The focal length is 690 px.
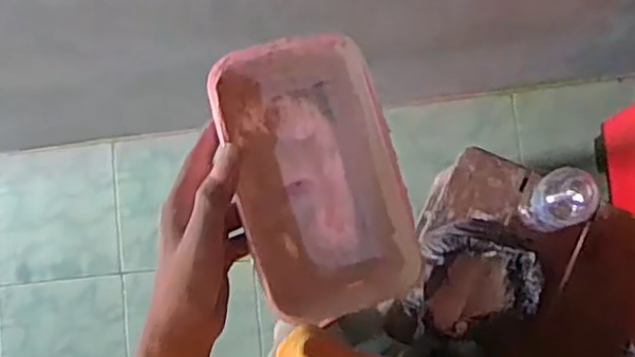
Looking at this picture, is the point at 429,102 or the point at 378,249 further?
the point at 429,102

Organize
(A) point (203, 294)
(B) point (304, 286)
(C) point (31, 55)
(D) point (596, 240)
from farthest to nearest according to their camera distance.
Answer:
(C) point (31, 55) > (D) point (596, 240) > (B) point (304, 286) > (A) point (203, 294)

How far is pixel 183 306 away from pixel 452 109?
3.756 feet

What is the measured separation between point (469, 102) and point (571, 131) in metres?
0.218

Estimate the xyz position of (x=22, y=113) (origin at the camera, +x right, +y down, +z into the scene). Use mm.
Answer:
(-535, -118, 1245)

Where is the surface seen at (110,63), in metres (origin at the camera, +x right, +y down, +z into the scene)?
(-0.303, -0.168, 1.006)

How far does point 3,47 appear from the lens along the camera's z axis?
0.993 meters

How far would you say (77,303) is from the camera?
1552 mm

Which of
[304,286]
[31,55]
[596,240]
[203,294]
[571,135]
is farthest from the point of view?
[571,135]

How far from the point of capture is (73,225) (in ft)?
4.977

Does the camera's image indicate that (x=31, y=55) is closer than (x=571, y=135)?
Yes

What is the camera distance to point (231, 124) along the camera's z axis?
0.524 metres

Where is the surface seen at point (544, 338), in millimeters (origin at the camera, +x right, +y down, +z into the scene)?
(303, 214, 921)

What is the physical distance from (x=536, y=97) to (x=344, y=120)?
1.024 m

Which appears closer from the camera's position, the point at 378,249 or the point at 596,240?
the point at 378,249

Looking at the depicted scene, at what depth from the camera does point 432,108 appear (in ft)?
4.909

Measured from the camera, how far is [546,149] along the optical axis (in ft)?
4.846

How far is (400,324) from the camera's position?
3.149ft

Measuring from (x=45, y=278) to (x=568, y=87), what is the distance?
119.5cm

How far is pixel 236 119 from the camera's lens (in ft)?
1.724

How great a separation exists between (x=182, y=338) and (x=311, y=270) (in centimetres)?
11.3

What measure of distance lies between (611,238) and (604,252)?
0.87 inches

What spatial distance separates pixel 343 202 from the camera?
1.742 ft
